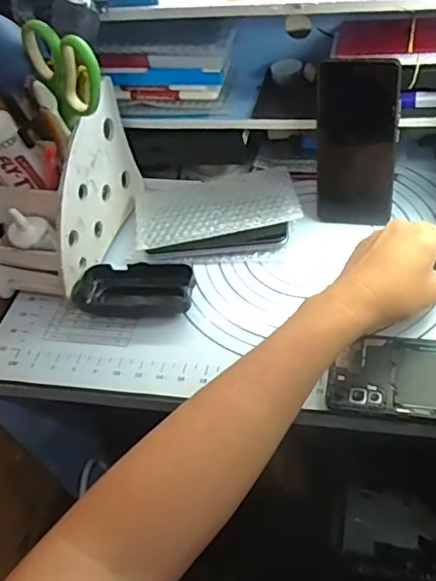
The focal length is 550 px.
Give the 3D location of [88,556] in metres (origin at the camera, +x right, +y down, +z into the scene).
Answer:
(-0.070, 0.149, 0.326)

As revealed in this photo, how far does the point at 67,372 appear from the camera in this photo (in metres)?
0.510

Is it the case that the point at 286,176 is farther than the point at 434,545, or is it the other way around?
the point at 434,545

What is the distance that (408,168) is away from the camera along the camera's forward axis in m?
0.593

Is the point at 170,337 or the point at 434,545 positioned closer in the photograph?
the point at 170,337

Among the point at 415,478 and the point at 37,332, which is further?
the point at 415,478

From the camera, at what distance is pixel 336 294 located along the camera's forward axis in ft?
1.339

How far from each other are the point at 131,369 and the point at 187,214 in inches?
6.93

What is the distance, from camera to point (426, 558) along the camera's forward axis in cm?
77.8

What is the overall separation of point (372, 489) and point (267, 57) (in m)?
0.634

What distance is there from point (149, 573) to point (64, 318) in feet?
0.903

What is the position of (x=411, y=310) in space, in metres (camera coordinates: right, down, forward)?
(0.149, 0.016, 0.409)

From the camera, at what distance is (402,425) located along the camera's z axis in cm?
42.4

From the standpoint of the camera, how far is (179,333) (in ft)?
1.698

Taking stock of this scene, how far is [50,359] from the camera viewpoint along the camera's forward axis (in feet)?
1.714

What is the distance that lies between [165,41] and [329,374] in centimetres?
35.5

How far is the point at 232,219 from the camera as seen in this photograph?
0.566 m

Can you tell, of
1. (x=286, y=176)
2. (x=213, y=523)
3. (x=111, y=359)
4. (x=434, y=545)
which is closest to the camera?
(x=213, y=523)

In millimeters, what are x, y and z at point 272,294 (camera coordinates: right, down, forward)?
(55, 3, 544)

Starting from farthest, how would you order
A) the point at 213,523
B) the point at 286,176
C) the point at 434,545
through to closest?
1. the point at 434,545
2. the point at 286,176
3. the point at 213,523

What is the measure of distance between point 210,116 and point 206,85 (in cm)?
3.2

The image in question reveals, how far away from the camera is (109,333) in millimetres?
532

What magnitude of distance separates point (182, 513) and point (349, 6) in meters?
0.423
